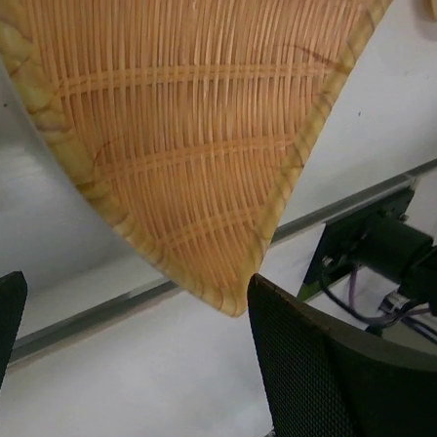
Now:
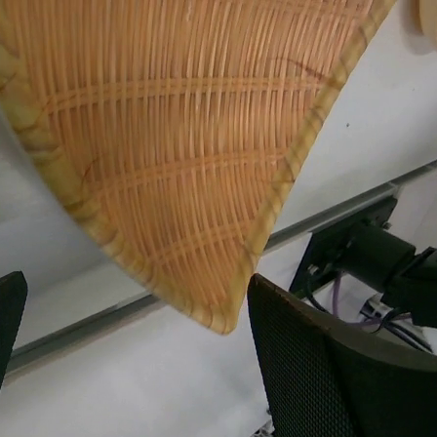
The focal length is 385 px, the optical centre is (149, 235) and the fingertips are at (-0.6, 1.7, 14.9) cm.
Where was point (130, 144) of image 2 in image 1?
[139, 130]
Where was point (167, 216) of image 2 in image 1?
[177, 200]
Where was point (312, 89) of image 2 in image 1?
[320, 74]
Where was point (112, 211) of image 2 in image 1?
[123, 193]
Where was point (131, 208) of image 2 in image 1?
[142, 192]
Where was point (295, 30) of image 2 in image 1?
[301, 17]
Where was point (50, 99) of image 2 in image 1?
[62, 84]
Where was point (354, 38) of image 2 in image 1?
[361, 22]
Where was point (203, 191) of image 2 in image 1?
[212, 177]
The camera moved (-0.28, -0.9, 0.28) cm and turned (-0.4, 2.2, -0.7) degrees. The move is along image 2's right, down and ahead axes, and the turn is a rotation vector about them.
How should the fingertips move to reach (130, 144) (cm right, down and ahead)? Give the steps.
Match in image 1: (139, 130)
Lens distortion: small, but the point shifts too little to triangulate reliably
Estimated depth ≈ 17.1 cm
Right of the camera = (x - centre x) * depth / focal length = (130 - 149) * 17.1 / 385 = -0.8 cm
Down from the camera = (y - centre y) * depth / focal length = (144 - 235) * 17.1 / 385 = -4.0 cm
From the fingertips = (right, down, depth) - fingertips = (-0.8, -4.0, 17.1) - (-0.6, 1.7, 14.9) = (-0.2, -5.7, 2.2) cm
Between the fingers? no
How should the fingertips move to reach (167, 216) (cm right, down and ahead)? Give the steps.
Match in image 1: (177, 200)
Lens distortion: small
Corrected for the turn = (177, 200) rotated by (0.4, -2.2, 0.7) degrees = (163, 198)
Shift in y = 198 - 216 = -18 px
Pixels from centre = 198 - 235 = -37 px
Depth = (focal length * move down - pixels from centre * move ahead) / shift = (385 * (-0.9) - (-37) * 0.28) / (-18) = (-346.5 - (-10.36)) / (-18) = -336.14 / (-18) = 18.7 cm
Right of the camera = (x - centre x) * depth / focal length = (167 - 149) * 18.7 / 385 = 0.9 cm
Down from the camera = (y - centre y) * depth / focal length = (216 - 235) * 18.7 / 385 = -0.9 cm
From the fingertips = (right, down, depth) - fingertips = (0.9, -0.9, 18.7) - (-0.6, 1.7, 14.9) = (1.5, -2.6, 3.8) cm
Between the fingers? no
